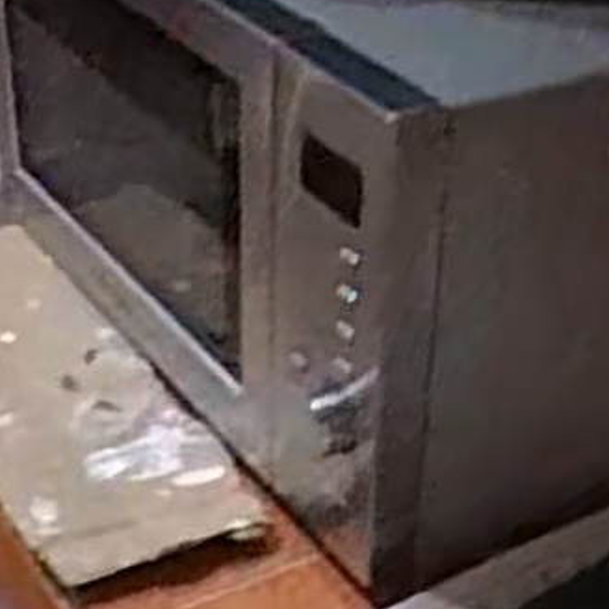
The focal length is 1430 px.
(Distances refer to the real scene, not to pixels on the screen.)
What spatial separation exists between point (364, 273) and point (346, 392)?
66 mm

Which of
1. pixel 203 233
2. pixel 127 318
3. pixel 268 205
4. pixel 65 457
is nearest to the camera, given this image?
pixel 268 205

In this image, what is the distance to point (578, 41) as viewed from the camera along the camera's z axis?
2.182 ft

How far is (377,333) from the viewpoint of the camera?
0.652 meters

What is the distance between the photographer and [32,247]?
97.6cm

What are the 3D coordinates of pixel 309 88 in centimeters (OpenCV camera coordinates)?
(0.2, -9.2, 61.1)

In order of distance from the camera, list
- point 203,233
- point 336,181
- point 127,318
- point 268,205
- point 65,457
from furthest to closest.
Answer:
point 203,233 > point 127,318 > point 65,457 > point 268,205 > point 336,181

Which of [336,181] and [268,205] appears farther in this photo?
[268,205]

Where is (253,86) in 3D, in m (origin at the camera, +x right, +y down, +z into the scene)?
(-0.024, -0.103, 0.677)

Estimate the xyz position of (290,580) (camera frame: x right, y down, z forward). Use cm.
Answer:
(-0.7, 14.6, 75.1)

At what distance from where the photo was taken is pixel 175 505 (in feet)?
2.507

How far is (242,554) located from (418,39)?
0.280m

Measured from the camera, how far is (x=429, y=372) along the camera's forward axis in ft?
2.186

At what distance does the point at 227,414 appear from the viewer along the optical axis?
2.689ft

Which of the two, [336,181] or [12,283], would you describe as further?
[12,283]

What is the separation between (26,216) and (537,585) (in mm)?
463

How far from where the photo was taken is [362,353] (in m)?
0.659

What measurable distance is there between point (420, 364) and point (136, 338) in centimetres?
27.9

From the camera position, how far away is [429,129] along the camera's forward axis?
0.593 metres

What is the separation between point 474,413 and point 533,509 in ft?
0.266

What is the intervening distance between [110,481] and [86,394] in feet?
0.320

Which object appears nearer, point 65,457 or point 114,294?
point 65,457

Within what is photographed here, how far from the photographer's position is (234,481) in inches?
31.70
